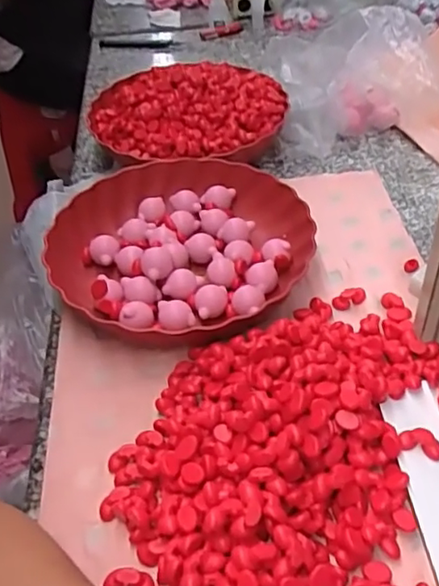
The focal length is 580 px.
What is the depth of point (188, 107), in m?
0.687
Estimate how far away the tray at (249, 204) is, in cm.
56.6
